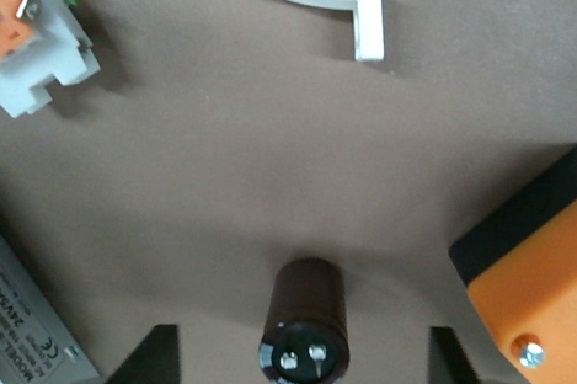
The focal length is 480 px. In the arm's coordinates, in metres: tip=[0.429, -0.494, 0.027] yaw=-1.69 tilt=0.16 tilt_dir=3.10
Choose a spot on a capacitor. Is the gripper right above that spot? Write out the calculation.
Capacitor: pixel (303, 350)
Spot straight below the gripper: (303, 357)
Error right in the picture ≈ 0.001 m
Error up in the picture ≈ 0.009 m
Picture right, in the arm's axes = (cos(yaw), sin(yaw)) = (cos(-1.69), sin(-1.69)) = (-0.119, -0.993)
Picture up, in the arm's axes = (-sin(yaw), cos(yaw)) = (0.993, -0.119)
Move = error right × picture right + error up × picture up = 0.001 × (-0.119, -0.993) + 0.009 × (0.993, -0.119) = (0.009, -0.002) m
Target = tip + move = (0.429, -0.494) + (0.009, -0.002) = (0.438, -0.496) m
Length of the move = √(0.009² + (-0.002)²) = 0.009 m
Lined up (within 0.02 m)? 0.009 < 0.02, so yes
